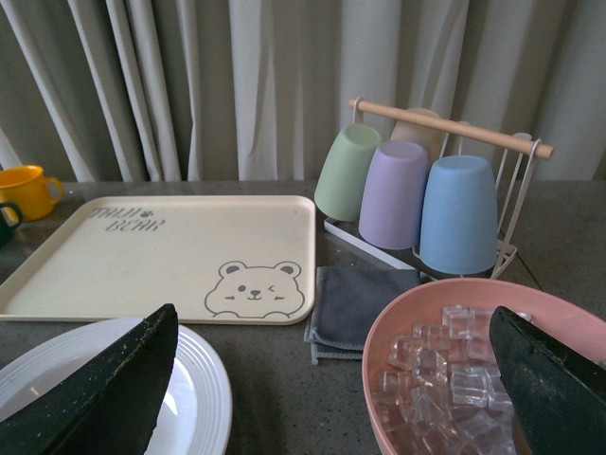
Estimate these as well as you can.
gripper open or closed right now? It's open, with the two dark fingers wide apart.
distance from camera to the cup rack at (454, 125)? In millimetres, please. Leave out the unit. 409
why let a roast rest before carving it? Resting lets the juices settle back into the meat so less runs out when you cut it.
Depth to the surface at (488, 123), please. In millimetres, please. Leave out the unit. 605
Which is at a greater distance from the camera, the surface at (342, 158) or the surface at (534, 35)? surface at (534, 35)
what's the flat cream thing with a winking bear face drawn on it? a tray
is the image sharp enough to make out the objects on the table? Yes, the objects on the table are reasonably sharp and easy to make out.
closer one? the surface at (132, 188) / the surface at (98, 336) surface at (98, 336)
